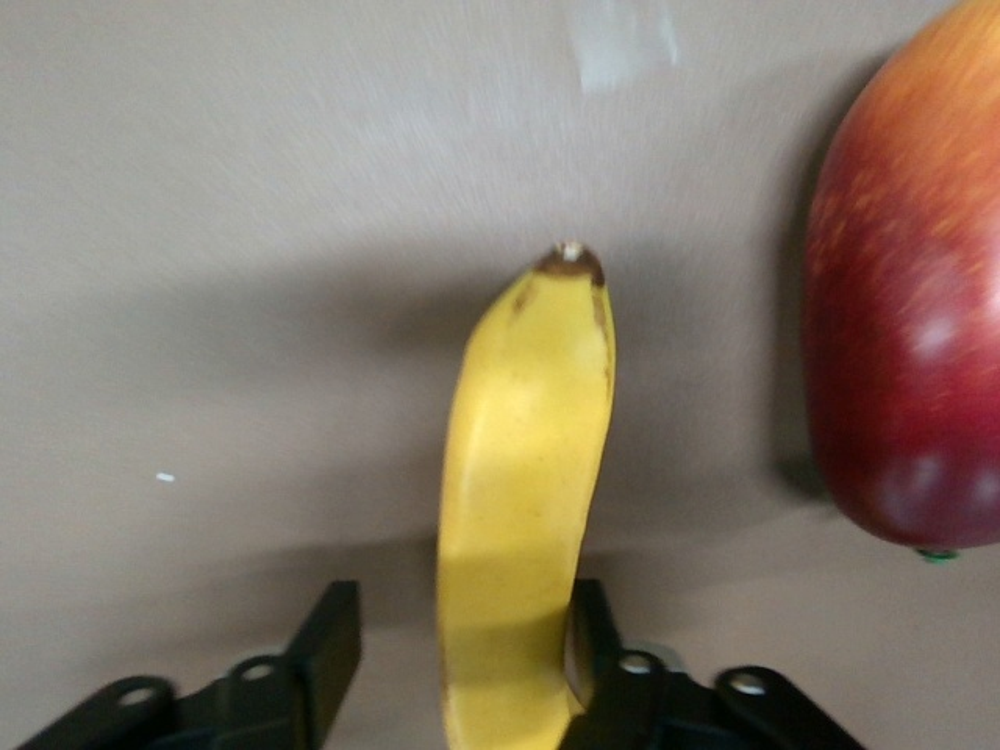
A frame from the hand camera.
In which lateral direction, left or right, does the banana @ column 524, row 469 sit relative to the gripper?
Right!
